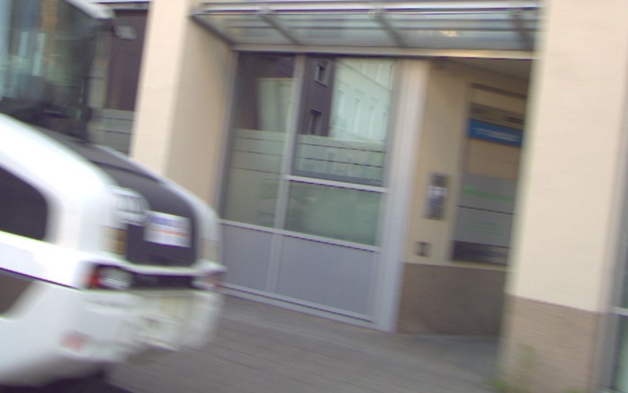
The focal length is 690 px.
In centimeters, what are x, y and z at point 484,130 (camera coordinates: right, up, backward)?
(188, 73, -816)

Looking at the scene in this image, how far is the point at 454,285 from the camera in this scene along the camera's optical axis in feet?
26.8

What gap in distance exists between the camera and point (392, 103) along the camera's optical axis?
7.93m

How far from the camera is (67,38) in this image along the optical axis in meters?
3.77

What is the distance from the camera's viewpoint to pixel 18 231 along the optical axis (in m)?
3.01

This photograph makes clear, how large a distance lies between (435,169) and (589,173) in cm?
214

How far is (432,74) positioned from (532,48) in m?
1.09

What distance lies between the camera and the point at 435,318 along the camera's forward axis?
8.05 meters

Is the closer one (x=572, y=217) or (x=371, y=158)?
(x=572, y=217)

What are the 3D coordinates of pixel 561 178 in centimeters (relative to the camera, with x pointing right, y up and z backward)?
(200, 15, -606)

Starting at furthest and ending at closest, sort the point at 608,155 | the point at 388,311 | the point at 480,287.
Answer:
the point at 480,287 > the point at 388,311 > the point at 608,155

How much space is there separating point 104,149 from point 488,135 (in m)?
5.23

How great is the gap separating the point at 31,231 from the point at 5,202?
0.39 meters

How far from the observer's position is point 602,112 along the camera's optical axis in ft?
19.5

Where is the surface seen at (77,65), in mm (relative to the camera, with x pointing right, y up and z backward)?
(-1348, 723, -3789)

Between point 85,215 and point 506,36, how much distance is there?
6494mm

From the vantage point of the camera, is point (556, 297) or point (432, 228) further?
point (432, 228)

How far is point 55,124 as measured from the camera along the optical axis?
11.8 feet

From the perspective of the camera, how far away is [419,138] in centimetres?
777

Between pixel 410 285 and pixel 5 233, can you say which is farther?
pixel 410 285

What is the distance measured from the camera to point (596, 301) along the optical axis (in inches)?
232

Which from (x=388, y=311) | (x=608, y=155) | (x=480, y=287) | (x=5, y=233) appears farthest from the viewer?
(x=480, y=287)

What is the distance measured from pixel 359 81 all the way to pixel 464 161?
4.77 feet
